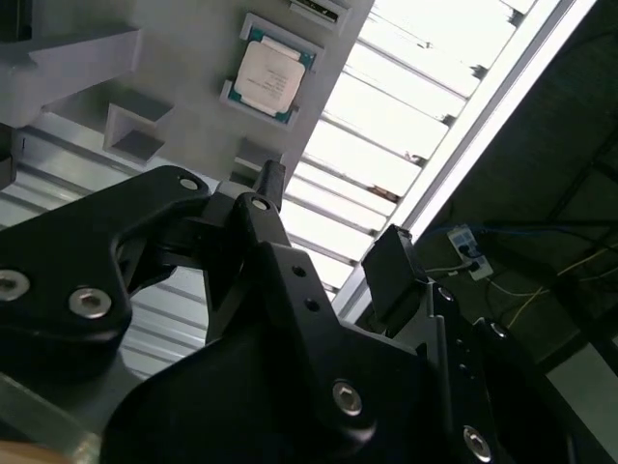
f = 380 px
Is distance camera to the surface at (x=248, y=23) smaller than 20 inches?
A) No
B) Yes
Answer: B
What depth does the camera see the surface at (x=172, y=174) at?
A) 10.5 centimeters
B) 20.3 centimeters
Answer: A
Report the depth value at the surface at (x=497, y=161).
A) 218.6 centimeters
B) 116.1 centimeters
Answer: B
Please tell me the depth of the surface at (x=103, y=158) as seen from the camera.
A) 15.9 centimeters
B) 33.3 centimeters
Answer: B
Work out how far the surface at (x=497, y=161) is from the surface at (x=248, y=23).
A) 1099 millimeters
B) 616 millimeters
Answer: A
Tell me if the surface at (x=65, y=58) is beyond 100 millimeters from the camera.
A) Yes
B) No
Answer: A
